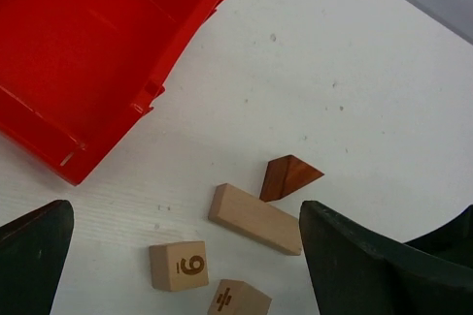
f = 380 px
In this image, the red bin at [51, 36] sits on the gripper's left.
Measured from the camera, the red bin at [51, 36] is twenty-six centimetres away.
